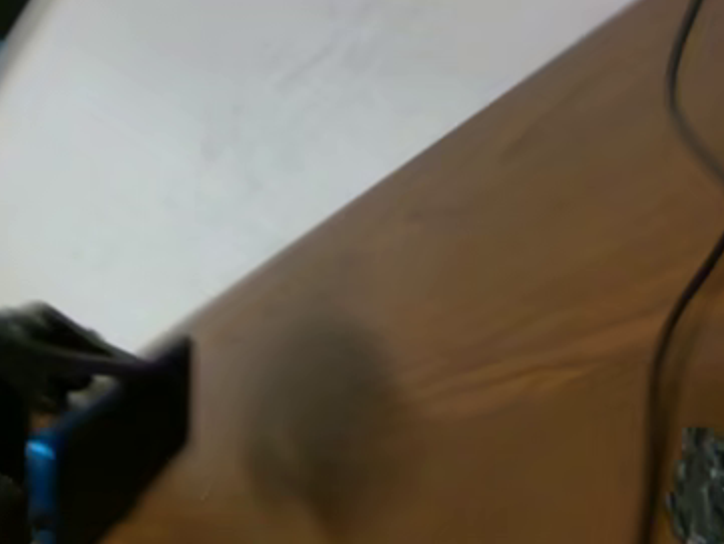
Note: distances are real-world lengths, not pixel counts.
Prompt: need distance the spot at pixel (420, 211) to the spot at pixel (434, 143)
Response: Around 11.0 cm, point to point.

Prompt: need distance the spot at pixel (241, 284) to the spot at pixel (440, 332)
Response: Around 42.2 cm, point to point.

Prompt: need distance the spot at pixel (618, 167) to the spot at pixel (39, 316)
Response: Around 34.7 cm, point to point.

